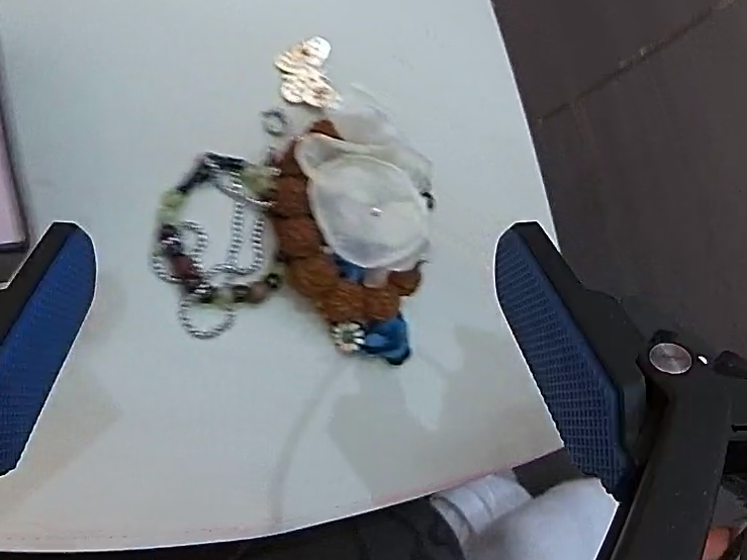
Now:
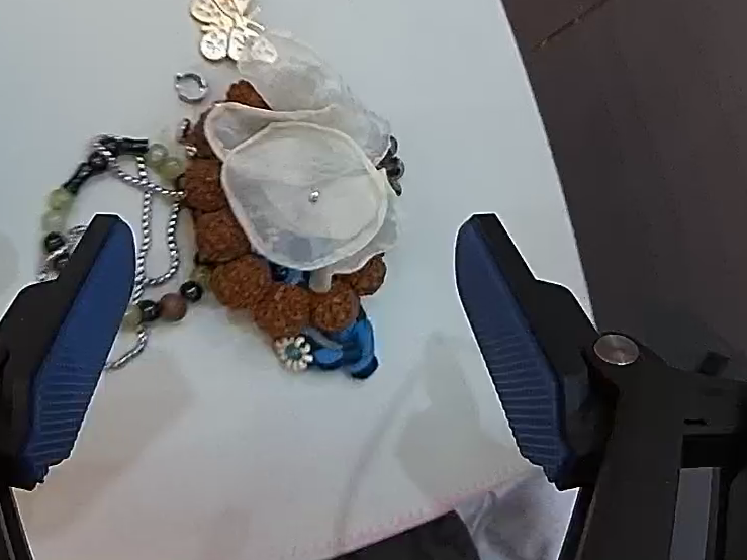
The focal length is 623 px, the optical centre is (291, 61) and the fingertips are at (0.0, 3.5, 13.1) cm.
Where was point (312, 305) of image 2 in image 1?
[367, 298]
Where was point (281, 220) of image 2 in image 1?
[349, 228]
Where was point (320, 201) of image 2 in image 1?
[380, 216]
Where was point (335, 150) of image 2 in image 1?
[390, 179]
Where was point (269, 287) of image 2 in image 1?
[335, 280]
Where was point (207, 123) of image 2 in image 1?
[298, 148]
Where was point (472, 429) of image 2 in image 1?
[489, 411]
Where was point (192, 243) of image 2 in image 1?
[273, 243]
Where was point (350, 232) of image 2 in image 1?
[400, 243]
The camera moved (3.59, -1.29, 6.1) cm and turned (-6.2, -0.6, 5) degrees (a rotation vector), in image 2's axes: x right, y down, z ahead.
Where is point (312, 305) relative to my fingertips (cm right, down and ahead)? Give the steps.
Same point in image 1: (367, 298)
Lens distortion: small
Corrected for the turn = (367, 298) rotated by (6.2, 0.6, -5) degrees = (388, 217)
Shift in y = 217 - 305 = -88 px
Pixels from centre = 217 - 61 = 156 px
Depth = (focal length * move down - pixels from centre * move ahead) / shift = (623 * (-1.29) - 156 * 6.1) / (-88) = (-803.67 - 951.6) / (-88) = -1755.27 / (-88) = 19.9 cm
Right of the camera ≈ 0.7 cm
Down from the camera ≈ 8.3 cm
From the fingertips = (right, down, depth) - fingertips = (0.7, 8.3, 19.9) - (0.0, 3.5, 13.1) = (0.7, 4.8, 6.8) cm
Between the fingers? no
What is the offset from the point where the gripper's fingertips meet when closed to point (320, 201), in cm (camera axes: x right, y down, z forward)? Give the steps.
Same point in image 1: (380, 216)
Lens distortion: small
Corrected for the turn = (380, 216) rotated by (6.2, 0.6, -5) degrees = (395, 138)
Shift in x = 395 - 320 = 75 px
Pixels from centre = 395 - 291 = 104 px
Depth = (focal length * move right - pixels from centre * move ahead) / shift = (623 * 3.59 - 104 * 6.1) / 75 = (2236.57 - 634.4) / 75 = 1602.17 / 75 = 21.4 cm
Right of the camera = (x - centre x) * depth / focal length = (320 - 291) * 21.4 / 623 = 1.0 cm
Down from the camera = (y - centre y) * depth / focal length = (201 - 61) * 21.4 / 623 = 4.8 cm
From the fingertips = (right, down, depth) - fingertips = (1.0, 4.8, 21.4) - (0.0, 3.5, 13.1) = (1.0, 1.3, 8.3) cm
Between the fingers? no
